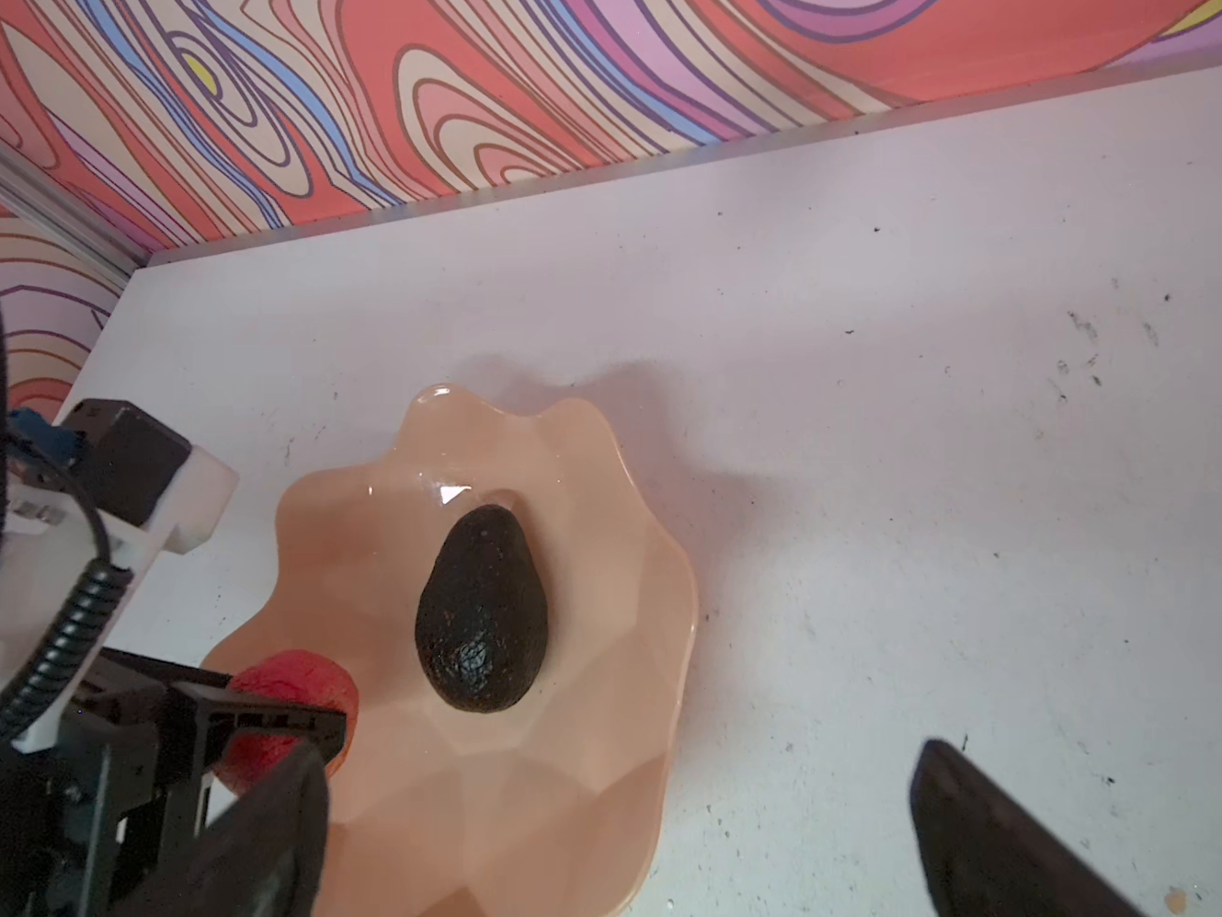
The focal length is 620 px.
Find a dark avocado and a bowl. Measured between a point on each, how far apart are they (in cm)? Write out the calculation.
Dark avocado: at (482, 603), depth ≈ 28.6 cm
Bowl: at (494, 814), depth ≈ 28.7 cm
Gap in the image plane ≈ 9.2 cm
Depth gap = 28.7 − 28.6 = 0.1 cm
Total distance = √(gap in the image plane² + depth gap²) = √(9.2² + 0.1²) = 9.2 cm
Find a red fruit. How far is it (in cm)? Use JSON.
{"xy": [298, 676], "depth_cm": 26.1}
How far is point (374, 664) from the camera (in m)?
0.342
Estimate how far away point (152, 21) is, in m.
0.466
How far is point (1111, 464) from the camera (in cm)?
28.0
